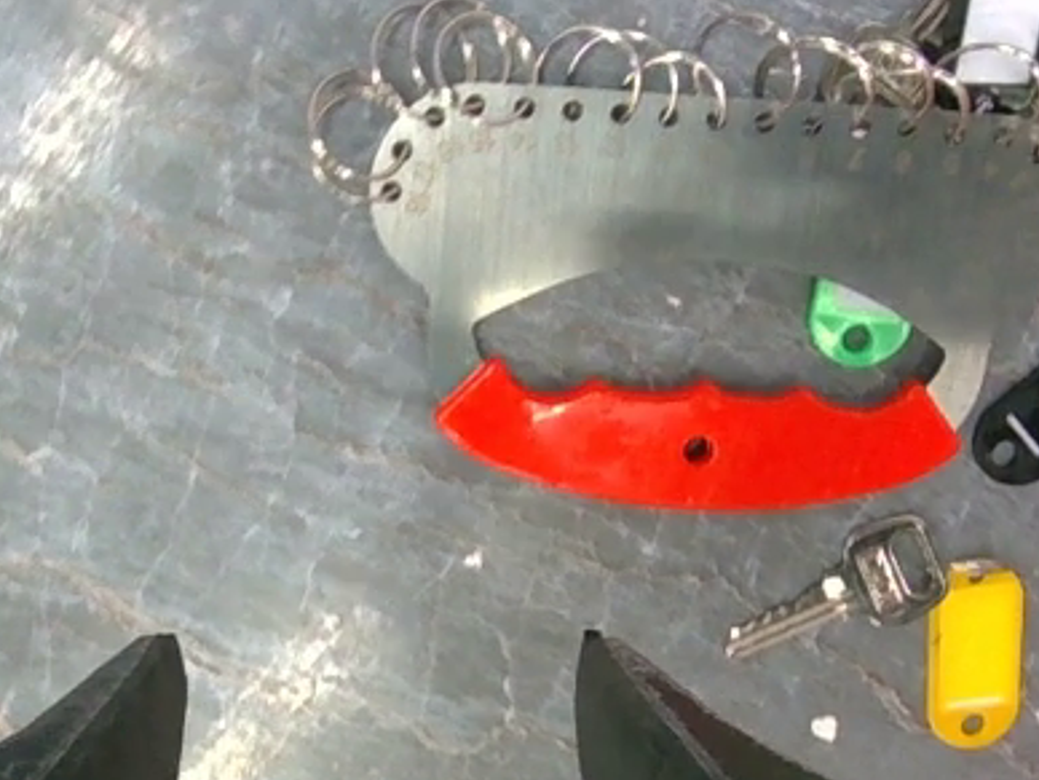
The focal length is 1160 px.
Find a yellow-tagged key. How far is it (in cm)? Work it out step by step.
Pixel: (978, 617)
Opposite edges: (927, 655), (1021, 655)
Span in pixels = 1021 − 927 = 94 px
True span ≈ 2.2 cm
Depth = focal length × true span / span in pixels = 1160 × 2.2 / 94 = 27.1 cm
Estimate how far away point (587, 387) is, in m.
0.257
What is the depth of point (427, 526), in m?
0.268
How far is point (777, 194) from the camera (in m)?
0.243
